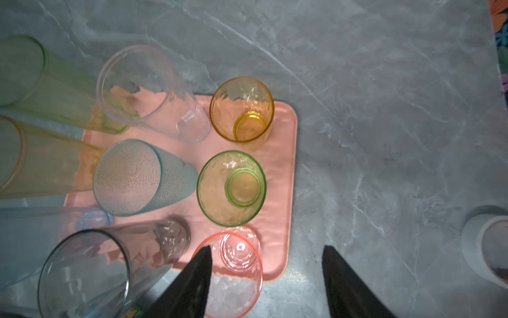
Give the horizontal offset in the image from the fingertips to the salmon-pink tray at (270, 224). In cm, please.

1.1 centimetres to the right

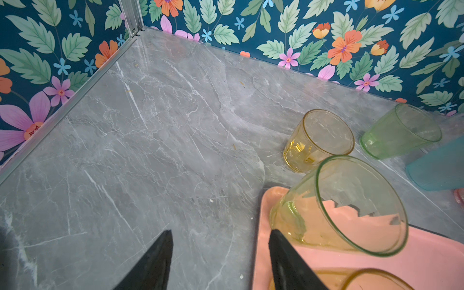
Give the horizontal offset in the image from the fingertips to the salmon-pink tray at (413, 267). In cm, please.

31.0 centimetres to the right

